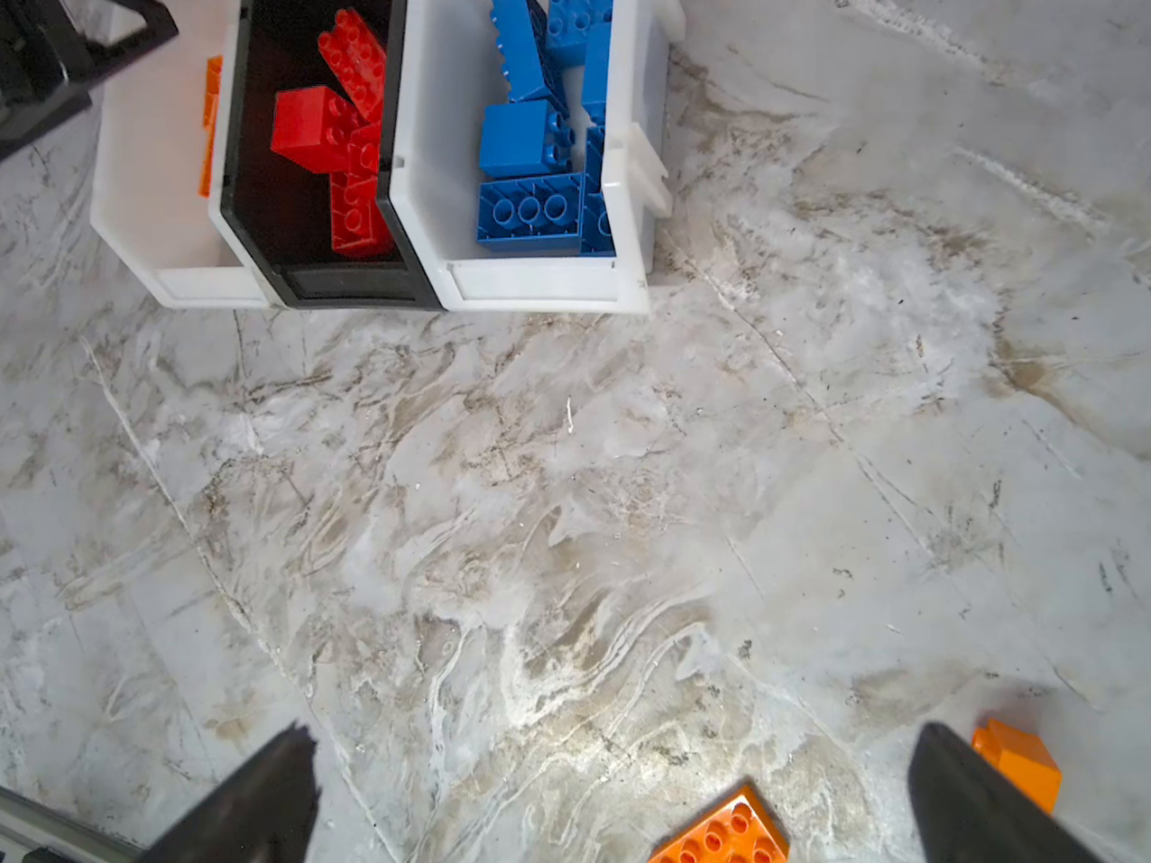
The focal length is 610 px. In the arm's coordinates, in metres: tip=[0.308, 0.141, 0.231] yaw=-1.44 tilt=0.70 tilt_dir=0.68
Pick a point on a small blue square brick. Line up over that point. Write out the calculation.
Small blue square brick: pixel (581, 7)
Where the gripper would land: (786, 574)
Error right in the picture ≈ -0.091 m
Error up in the picture ≈ 0.277 m
Picture right, in the arm's axes = (cos(yaw), sin(yaw)) = (cos(-1.44), sin(-1.44)) = (0.130, -0.991)
Picture up, in the arm's axes = (-sin(yaw), cos(yaw)) = (0.991, 0.130)
Move = error right × picture right + error up × picture up = -0.091 × (0.130, -0.991) + 0.277 × (0.991, 0.130) = (0.263, 0.126) m
Target = tip + move = (0.308, 0.141) + (0.263, 0.126) = (0.571, 0.267) m
Distance to move = √(0.263² + 0.126²) = 0.292 m
Lined up before the move (within 0.02 m)? 0.292 ≥ 0.02, so no
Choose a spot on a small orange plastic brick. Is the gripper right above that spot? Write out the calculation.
Small orange plastic brick: pixel (731, 849)
Where the gripper would land: (786, 574)
Error right in the picture ≈ -0.030 m
Error up in the picture ≈ -0.118 m
Picture right, in the arm's axes = (cos(yaw), sin(yaw)) = (cos(-1.44), sin(-1.44)) = (0.130, -0.991)
Picture up, in the arm's axes = (-sin(yaw), cos(yaw)) = (0.991, 0.130)
Move = error right × picture right + error up × picture up = -0.030 × (0.130, -0.991) + (-0.118) × (0.991, 0.130) = (-0.121, 0.014) m
Target = tip + move = (0.308, 0.141) + (-0.121, 0.014) = (0.187, 0.155) m
Distance to move = √((-0.121)² + 0.014²) = 0.122 m
Lined up (within 0.02 m)? 0.122 ≥ 0.02, so no
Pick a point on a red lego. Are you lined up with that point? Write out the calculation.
Red lego: pixel (316, 120)
Where the gripper would land: (786, 574)
Error right in the picture ≈ -0.238 m
Error up in the picture ≈ 0.233 m
Picture right, in the arm's axes = (cos(yaw), sin(yaw)) = (cos(-1.44), sin(-1.44)) = (0.130, -0.991)
Picture up, in the arm's axes = (-sin(yaw), cos(yaw)) = (0.991, 0.130)
Move = error right × picture right + error up × picture up = -0.238 × (0.130, -0.991) + 0.233 × (0.991, 0.130) = (0.200, 0.266) m
Target = tip + move = (0.308, 0.141) + (0.200, 0.266) = (0.508, 0.407) m
Distance to move = √(0.200² + 0.266²) = 0.333 m
Lined up (within 0.02 m)? 0.333 ≥ 0.02, so no
